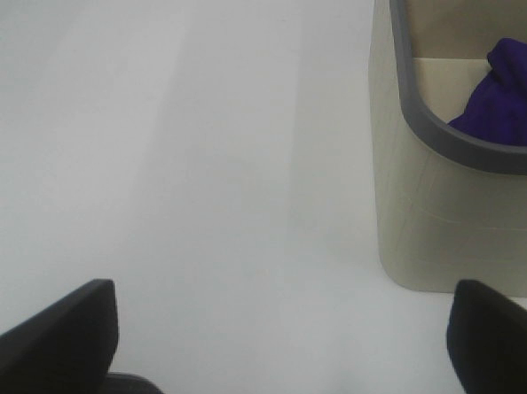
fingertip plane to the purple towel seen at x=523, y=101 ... 337 millimetres
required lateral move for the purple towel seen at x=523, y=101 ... Right
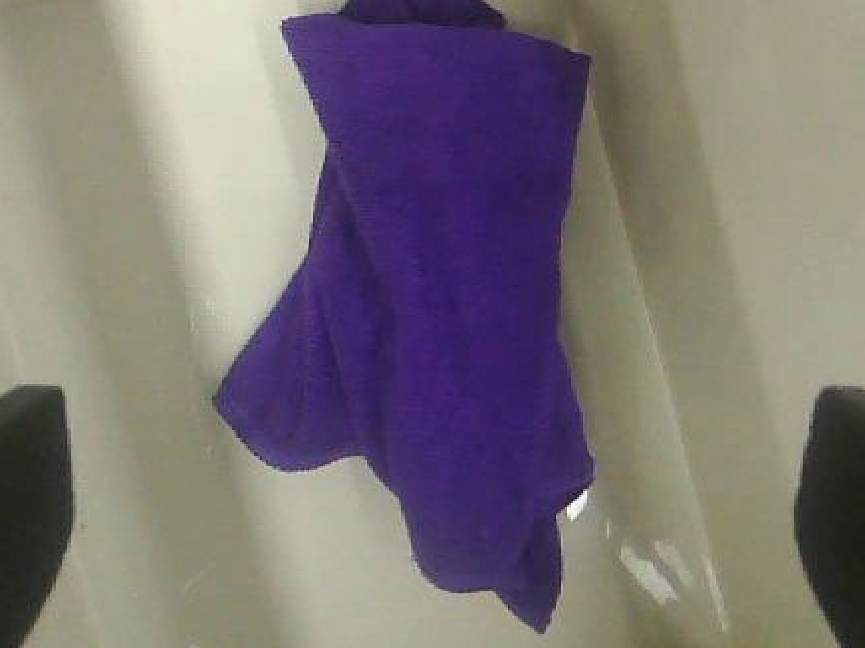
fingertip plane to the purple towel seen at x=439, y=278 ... 155 millimetres
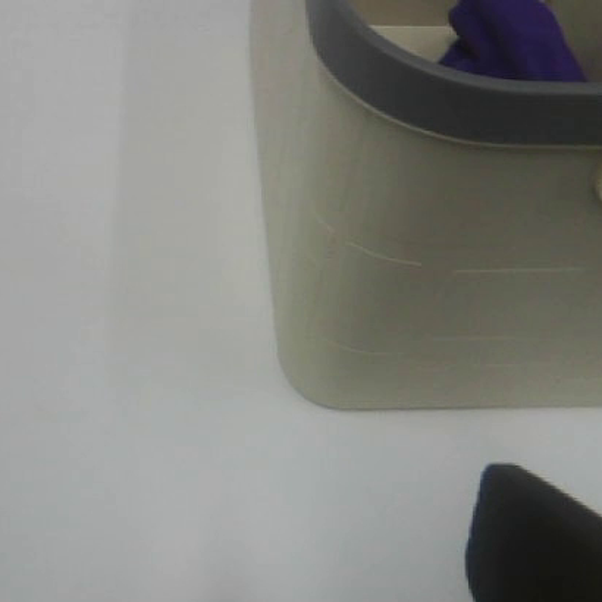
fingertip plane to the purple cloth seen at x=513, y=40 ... 344 millimetres
